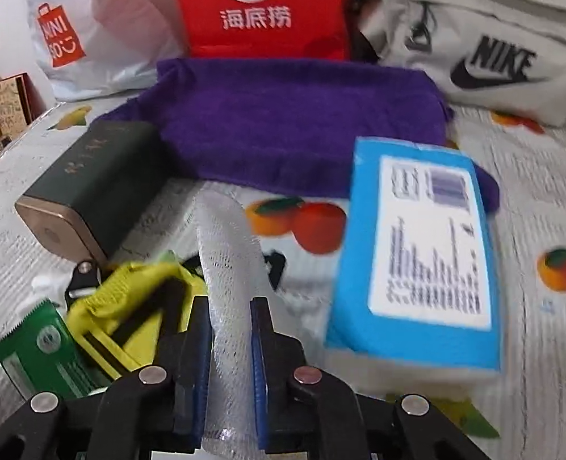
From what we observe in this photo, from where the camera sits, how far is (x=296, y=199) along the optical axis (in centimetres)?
28.6

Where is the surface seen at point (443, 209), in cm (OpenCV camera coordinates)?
(9.5, -1.1, 18.9)

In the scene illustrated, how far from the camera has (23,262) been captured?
253mm

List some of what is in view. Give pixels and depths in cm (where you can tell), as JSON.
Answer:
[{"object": "blue tissue pack", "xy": [422, 253], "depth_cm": 17.1}, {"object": "yellow mesh pouch", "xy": [132, 304]}, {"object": "green packet", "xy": [47, 349], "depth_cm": 16.2}]

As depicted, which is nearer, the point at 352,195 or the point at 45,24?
the point at 352,195

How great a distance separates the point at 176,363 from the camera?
0.247 feet

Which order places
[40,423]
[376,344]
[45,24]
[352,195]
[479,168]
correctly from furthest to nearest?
1. [45,24]
2. [479,168]
3. [352,195]
4. [376,344]
5. [40,423]

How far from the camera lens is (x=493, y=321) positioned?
0.143 metres

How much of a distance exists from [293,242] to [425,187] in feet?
0.340

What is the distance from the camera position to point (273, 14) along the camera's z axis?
1.255 ft

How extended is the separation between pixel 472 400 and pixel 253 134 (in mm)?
305

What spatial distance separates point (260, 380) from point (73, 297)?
0.188 meters

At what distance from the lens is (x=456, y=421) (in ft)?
0.525

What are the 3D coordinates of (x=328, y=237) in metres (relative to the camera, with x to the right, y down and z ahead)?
(0.034, 0.006, 0.259)

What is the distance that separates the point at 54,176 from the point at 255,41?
31.7 centimetres

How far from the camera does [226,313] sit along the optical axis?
3.95 inches

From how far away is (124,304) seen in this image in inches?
6.72

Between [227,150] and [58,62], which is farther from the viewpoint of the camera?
[58,62]
